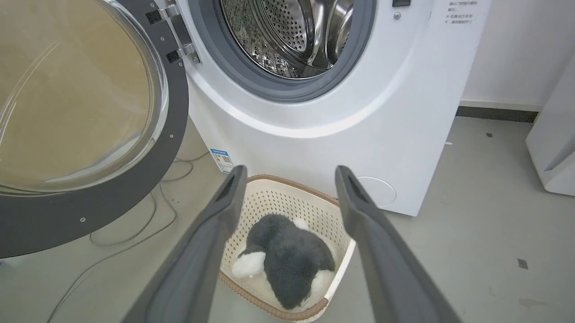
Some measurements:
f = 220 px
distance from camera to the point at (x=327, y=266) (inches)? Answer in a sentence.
From the lens, the point at (x=327, y=266) is about 15.8 in away.
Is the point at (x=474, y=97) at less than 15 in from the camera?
no
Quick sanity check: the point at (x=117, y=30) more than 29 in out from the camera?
no
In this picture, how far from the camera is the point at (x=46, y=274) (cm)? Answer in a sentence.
Seen from the camera, the point at (x=46, y=274) lies at a depth of 62.6 cm.
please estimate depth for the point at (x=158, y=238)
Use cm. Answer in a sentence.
Along the camera's viewing axis, the point at (x=158, y=238) is 65.6 cm out.
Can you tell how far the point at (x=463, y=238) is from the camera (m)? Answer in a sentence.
In this image, the depth of the point at (x=463, y=238) is roughly 0.497 m.
